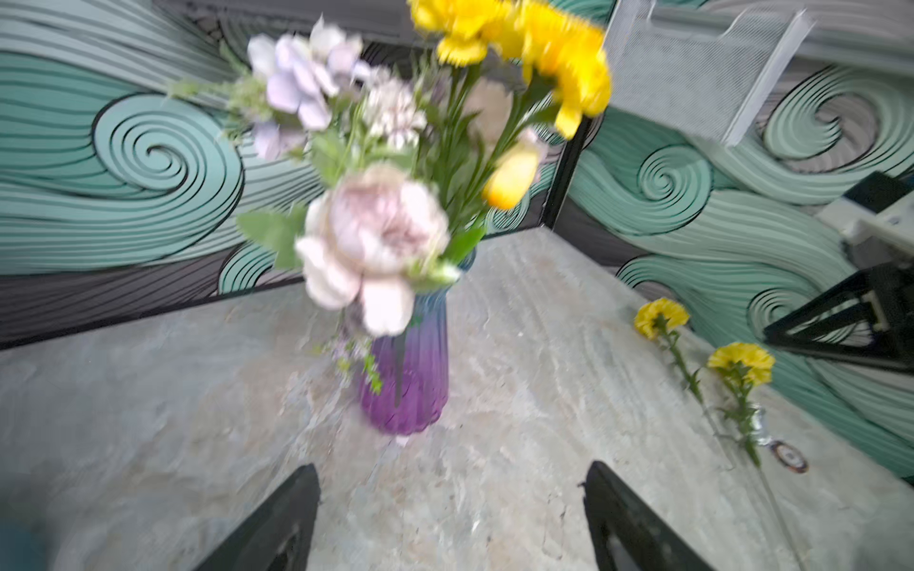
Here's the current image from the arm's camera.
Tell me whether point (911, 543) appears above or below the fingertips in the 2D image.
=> below
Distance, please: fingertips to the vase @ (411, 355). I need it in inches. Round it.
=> 8 in
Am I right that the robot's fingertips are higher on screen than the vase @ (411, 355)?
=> no
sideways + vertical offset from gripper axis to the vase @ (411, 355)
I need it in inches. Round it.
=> left by 1 in, down by 4 in
